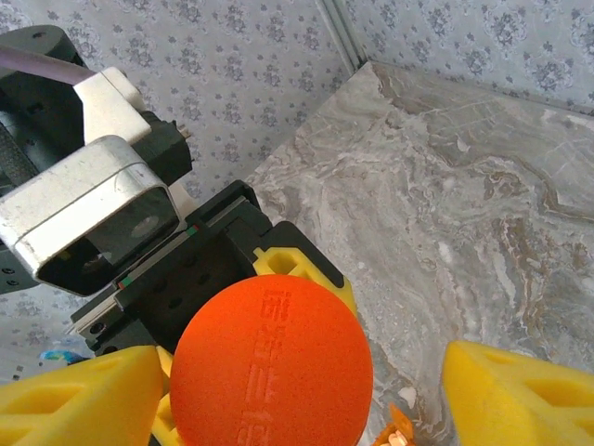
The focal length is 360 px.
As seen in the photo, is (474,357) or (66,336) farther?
(66,336)

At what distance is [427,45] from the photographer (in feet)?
2.064

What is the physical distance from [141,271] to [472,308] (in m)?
0.379

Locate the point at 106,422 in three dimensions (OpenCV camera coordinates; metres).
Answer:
(-0.036, 0.037, 0.068)

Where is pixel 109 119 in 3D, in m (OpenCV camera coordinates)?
(-0.061, -0.034, 0.117)

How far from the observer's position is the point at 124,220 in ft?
0.347

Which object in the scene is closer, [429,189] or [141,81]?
[429,189]

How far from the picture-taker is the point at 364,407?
3.27 inches

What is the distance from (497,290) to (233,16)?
0.633 m

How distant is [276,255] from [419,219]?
40.0cm

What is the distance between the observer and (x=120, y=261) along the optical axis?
123 mm

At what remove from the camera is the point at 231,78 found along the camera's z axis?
722 millimetres

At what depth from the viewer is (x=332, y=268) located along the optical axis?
0.154 m

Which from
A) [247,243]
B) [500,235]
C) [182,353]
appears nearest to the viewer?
[182,353]

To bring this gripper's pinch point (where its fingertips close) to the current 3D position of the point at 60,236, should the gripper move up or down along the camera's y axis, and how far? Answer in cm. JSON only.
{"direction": "up", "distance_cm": 3.2}

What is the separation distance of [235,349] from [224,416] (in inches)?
0.59

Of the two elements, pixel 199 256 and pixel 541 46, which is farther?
pixel 541 46

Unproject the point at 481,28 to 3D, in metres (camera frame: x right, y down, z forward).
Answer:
(0.264, -0.281, 0.517)

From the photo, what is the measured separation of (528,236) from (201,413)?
45.0 cm

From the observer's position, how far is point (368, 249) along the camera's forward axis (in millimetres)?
525

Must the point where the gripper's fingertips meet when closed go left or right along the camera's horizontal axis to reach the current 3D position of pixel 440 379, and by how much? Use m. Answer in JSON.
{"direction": "right", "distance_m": 0.153}

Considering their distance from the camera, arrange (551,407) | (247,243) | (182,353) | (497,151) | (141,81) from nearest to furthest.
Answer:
(551,407) → (182,353) → (247,243) → (497,151) → (141,81)

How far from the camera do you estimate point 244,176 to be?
84.9 cm

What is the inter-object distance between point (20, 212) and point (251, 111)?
0.725 meters

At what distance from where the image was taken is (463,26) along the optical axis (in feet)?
1.770

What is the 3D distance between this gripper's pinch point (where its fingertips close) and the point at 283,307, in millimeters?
14

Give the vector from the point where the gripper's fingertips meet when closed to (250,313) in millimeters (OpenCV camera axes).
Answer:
(-14, -12, 1)
